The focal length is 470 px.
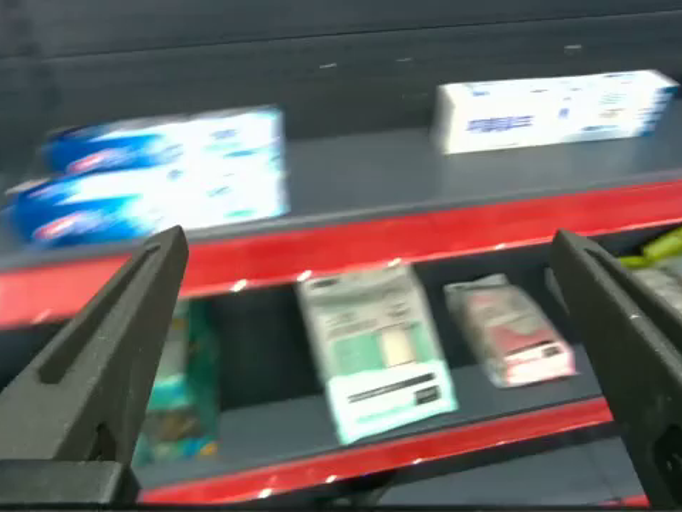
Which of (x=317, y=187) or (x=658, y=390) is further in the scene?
(x=317, y=187)

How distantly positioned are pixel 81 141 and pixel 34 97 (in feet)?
0.709

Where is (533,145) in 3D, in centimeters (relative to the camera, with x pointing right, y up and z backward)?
(18.3, 10.5, -44.8)

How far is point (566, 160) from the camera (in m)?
0.428

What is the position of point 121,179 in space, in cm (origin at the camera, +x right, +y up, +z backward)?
(-16.4, 5.7, -34.7)

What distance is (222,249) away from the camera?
35.7cm

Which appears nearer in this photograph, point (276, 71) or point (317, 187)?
point (317, 187)

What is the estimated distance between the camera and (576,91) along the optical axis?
1.384 ft

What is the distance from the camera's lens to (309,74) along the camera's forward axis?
594 millimetres

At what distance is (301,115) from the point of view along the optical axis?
0.515 m

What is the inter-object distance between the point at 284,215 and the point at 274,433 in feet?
1.389

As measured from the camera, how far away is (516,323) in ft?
2.575

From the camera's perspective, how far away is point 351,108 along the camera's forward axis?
52.9 cm

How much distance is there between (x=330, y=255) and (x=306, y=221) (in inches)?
1.36

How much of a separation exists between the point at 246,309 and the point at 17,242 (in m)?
0.469

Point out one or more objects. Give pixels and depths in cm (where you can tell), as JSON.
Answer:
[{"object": "light blue boxes", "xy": [152, 169]}, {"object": "white box", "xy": [557, 110], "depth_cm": 43.0}]

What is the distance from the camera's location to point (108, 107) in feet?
1.783

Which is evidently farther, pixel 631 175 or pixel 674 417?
pixel 631 175
